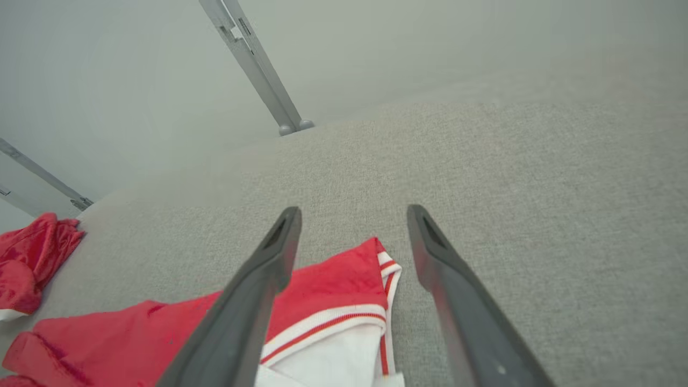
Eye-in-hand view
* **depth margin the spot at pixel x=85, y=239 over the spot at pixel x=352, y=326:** 10.7 inches
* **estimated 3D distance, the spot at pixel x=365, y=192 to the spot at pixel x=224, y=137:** 26.9 inches
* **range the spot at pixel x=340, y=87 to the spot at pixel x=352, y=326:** 23.7 inches
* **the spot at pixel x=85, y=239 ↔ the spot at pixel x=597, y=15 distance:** 40.4 inches
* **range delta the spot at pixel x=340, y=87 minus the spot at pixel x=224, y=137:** -5.6 inches
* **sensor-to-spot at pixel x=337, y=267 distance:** 7.6 inches
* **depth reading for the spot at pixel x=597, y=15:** 19.4 inches
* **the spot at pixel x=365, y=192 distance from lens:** 10.2 inches
